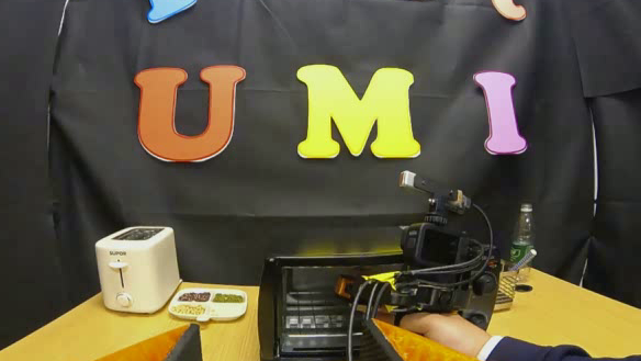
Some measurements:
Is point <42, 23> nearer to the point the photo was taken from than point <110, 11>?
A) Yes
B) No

A

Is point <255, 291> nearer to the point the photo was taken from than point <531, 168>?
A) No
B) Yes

B

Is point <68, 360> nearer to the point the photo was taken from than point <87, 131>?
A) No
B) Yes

B

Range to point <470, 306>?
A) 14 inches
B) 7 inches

A

